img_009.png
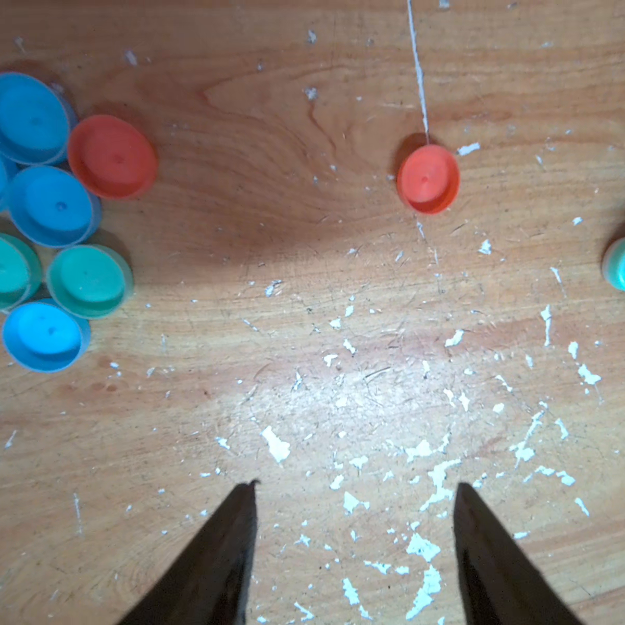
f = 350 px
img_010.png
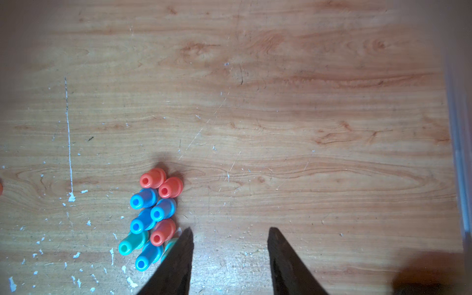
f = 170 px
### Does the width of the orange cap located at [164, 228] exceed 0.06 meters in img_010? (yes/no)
no

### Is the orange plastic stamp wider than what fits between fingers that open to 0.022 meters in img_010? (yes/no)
yes

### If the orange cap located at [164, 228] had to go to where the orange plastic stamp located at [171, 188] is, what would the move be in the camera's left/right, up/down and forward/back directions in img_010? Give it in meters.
right 0.009 meters; up 0.048 meters; back 0.001 meters

